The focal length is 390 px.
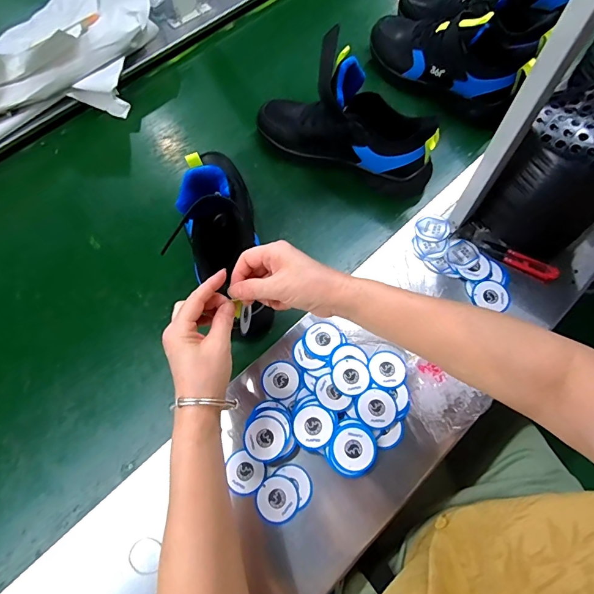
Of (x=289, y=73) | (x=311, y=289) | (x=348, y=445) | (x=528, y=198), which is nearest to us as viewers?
(x=311, y=289)

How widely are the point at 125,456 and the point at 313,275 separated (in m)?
0.333

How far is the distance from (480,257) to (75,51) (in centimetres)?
68.6

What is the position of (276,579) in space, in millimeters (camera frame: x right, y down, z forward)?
(-24, 345, 479)

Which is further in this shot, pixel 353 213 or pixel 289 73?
pixel 289 73

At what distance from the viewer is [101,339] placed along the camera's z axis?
545 millimetres

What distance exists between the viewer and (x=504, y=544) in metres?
0.301

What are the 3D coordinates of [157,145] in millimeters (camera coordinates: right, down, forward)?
(-238, -259, 669)

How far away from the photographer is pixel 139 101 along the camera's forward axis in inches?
27.89

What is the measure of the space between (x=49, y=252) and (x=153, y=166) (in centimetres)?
21.0

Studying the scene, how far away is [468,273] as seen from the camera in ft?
1.729

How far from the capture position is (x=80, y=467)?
484 millimetres

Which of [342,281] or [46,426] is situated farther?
[46,426]

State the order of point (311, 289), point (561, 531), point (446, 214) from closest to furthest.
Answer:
point (561, 531), point (311, 289), point (446, 214)

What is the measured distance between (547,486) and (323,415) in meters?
0.349

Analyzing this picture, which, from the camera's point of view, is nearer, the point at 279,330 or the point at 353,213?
the point at 279,330

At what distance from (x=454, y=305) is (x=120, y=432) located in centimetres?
42.4

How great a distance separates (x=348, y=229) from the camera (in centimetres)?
60.6

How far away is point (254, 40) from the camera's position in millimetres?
761

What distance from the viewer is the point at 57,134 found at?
676 mm

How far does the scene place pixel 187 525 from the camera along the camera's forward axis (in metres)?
0.320

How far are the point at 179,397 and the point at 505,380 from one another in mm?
286

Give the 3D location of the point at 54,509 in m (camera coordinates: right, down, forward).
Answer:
(-0.287, 0.251, 0.464)
